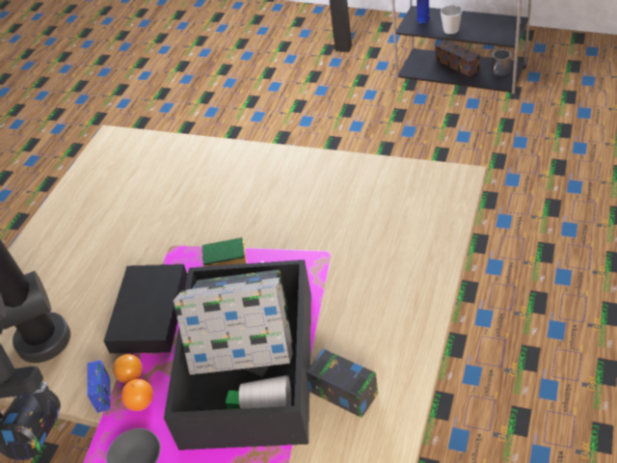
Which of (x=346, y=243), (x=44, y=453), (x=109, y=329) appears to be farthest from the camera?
(x=44, y=453)

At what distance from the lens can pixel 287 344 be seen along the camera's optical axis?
156.7 cm

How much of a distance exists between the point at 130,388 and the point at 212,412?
230 mm

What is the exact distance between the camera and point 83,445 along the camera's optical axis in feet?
7.595

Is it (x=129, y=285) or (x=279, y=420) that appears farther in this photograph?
(x=129, y=285)

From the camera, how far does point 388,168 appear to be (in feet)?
6.800

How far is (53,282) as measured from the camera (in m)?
1.932

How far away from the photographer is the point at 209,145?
2237 millimetres

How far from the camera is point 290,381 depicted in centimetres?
163.7

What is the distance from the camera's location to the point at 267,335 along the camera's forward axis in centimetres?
155.2

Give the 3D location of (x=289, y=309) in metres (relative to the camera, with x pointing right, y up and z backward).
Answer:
(-0.042, -0.175, -1.774)

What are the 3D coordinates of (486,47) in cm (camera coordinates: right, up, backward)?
(78.9, 81.5, -348.9)

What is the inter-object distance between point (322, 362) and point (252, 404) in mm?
162

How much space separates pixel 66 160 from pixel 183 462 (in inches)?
80.99

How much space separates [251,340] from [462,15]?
2187mm

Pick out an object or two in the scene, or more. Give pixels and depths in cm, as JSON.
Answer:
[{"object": "cup", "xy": [265, 394], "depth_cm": 154.0}]

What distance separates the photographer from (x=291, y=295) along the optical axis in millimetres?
1785

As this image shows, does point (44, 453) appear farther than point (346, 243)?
Yes
